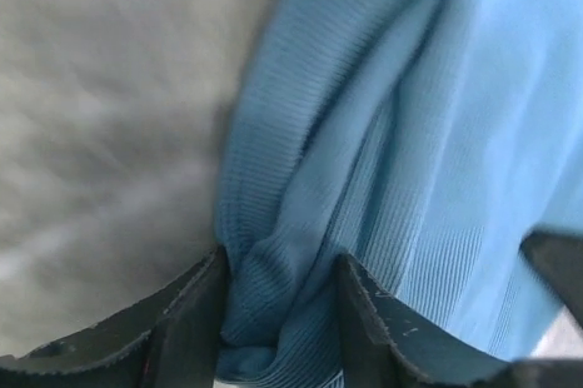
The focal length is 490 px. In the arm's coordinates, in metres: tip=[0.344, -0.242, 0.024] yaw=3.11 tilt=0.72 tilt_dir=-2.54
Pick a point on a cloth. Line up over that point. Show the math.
Cloth: pixel (444, 102)
Where the gripper would land: (280, 262)
Gap right in the picture ≈ 0.054 m
Gap up in the picture ≈ 0.044 m
Picture right, in the arm's axes = (cos(yaw), sin(yaw)) = (cos(3.11), sin(3.11)) = (-1.000, 0.032)
Picture up, in the arm's axes = (-sin(yaw), cos(yaw)) = (-0.032, -1.000)
Move = gap right × picture right + gap up × picture up = 0.054 × (-1.000, 0.032) + 0.044 × (-0.032, -1.000) = (-0.055, -0.042) m
Goal = tip + move = (0.344, -0.242) + (-0.055, -0.042) = (0.289, -0.284) m
Length of the move = √((-0.055)² + (-0.042)²) = 0.069 m
Lined up to begin with (within 0.02 m)? 0.069 ≥ 0.02, so no
